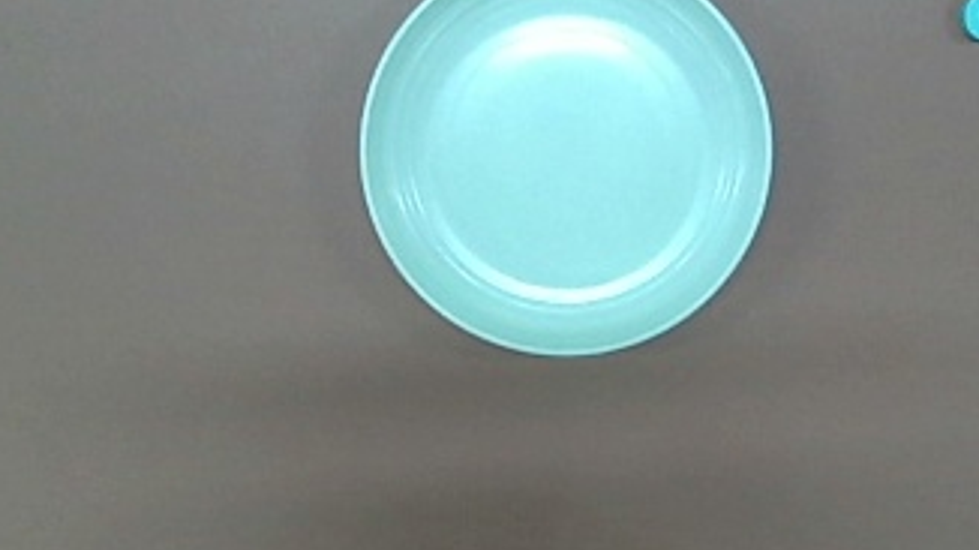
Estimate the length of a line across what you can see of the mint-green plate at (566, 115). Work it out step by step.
Real size ≈ 19.6 cm
Opposite edges: (361, 150), (770, 150)
Size in the image = 770 - 361 = 409 px
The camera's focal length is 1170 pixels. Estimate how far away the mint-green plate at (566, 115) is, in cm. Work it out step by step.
Depth = focal length * real size / size in the image = 1170 * 19.6 / 409 = 56.1 cm
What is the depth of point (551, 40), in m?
0.568
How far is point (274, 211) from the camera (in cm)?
58.6
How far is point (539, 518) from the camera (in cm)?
61.0
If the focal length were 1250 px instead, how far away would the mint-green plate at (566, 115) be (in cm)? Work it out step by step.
Depth = focal length * real size / size in the image = 1250 * 19.6 / 409 = 59.9 cm
